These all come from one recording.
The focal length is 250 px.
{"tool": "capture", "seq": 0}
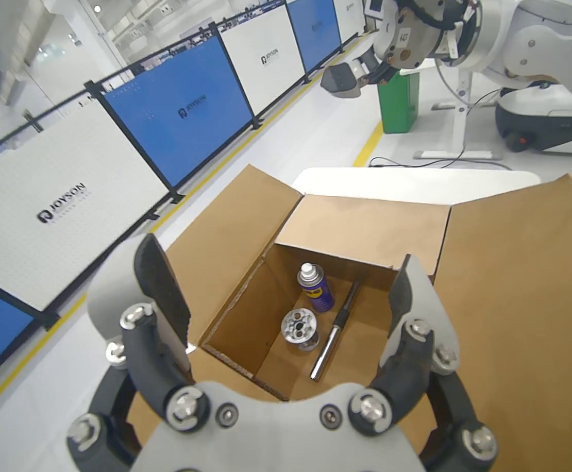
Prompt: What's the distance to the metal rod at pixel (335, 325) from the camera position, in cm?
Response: 40.8 cm

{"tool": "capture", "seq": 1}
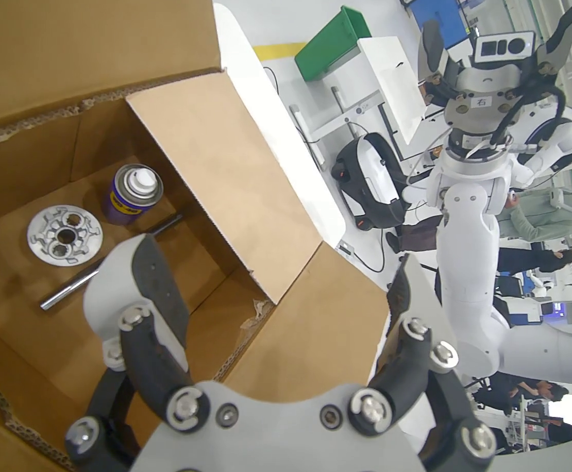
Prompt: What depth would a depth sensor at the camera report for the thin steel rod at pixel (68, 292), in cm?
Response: 24.2 cm

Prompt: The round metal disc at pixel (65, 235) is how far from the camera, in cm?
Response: 22.5 cm

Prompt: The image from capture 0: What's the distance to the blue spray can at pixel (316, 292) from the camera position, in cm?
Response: 39.9 cm

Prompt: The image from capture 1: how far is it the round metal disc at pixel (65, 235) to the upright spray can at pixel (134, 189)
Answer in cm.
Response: 8.3 cm

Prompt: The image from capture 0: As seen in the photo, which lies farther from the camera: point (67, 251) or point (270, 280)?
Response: Point (67, 251)

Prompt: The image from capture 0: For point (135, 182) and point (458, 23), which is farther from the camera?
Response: Point (135, 182)

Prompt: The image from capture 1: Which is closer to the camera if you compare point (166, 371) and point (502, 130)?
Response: Point (166, 371)

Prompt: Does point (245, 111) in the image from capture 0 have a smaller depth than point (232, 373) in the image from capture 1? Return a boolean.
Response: False

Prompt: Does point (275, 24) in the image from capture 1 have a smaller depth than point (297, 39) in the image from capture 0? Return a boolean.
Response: True

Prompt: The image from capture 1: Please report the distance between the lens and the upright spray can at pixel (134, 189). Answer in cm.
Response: 22.6 cm

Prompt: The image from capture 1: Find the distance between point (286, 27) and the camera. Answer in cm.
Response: 187.9 cm

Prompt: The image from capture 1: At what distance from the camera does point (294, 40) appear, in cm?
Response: 191.8 cm

